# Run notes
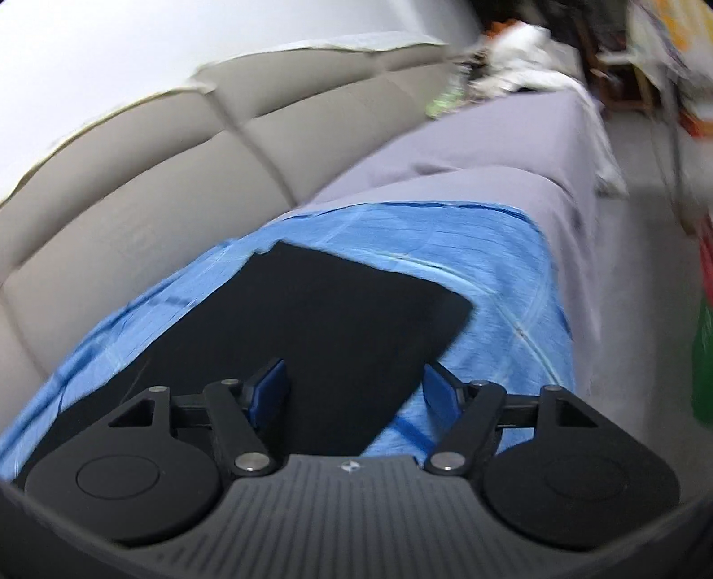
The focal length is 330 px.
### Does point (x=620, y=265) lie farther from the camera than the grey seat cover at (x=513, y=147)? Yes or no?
yes

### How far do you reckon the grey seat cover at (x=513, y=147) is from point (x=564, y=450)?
49.8 centimetres

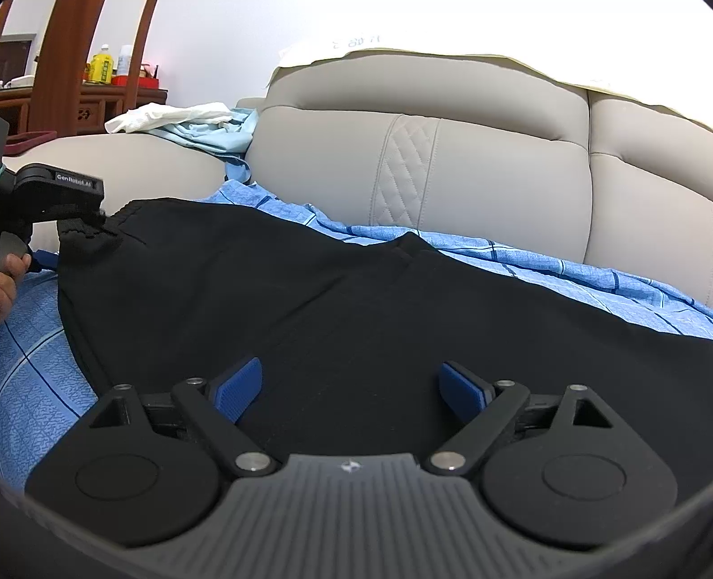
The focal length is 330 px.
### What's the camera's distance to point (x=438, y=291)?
19.6 centimetres

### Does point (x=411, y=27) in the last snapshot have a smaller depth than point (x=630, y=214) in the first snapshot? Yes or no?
yes

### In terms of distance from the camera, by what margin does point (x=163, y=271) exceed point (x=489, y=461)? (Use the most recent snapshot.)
15.6 centimetres

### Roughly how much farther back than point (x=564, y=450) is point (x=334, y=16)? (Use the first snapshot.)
96.3 centimetres

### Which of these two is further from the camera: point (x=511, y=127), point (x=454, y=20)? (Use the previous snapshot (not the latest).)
point (x=454, y=20)

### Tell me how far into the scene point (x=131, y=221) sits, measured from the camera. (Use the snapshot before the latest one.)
49.3 centimetres

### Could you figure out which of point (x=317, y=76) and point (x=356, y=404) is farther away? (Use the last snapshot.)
point (x=317, y=76)

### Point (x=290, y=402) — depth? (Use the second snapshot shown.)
12.3 centimetres

